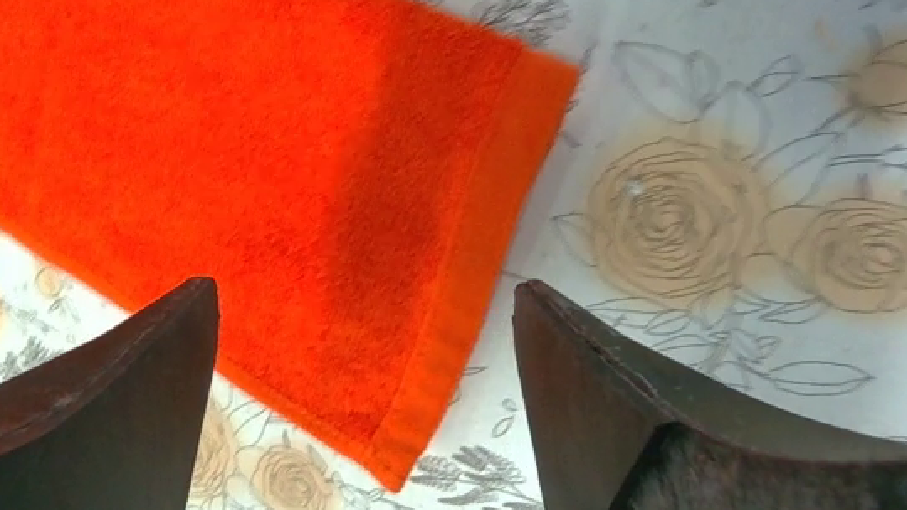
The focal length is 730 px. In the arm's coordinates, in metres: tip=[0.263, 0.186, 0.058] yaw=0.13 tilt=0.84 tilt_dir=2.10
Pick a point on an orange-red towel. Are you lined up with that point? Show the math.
Orange-red towel: at (190, 108)
Going straight down, the gripper lands at: (447, 248)
Gap right in the image ≈ -0.083 m
Gap up in the image ≈ 0.038 m
Image right, in the arm's axes = (cos(yaw), sin(yaw)) = (cos(0.13), sin(0.13)) = (0.992, 0.130)
Image up, in the arm's axes = (-sin(yaw), cos(yaw)) = (-0.130, 0.992)
Move = gap right × image right + gap up × image up = -0.083 × (0.992, 0.130) + 0.038 × (-0.130, 0.992) = (-0.087, 0.027) m
Target = tip + move = (0.263, 0.186) + (-0.087, 0.027) = (0.176, 0.213) m
Distance to move = √((-0.087)² + 0.027²) = 0.091 m
Lined up (within 0.02 m)? 0.091 ≥ 0.02, so no
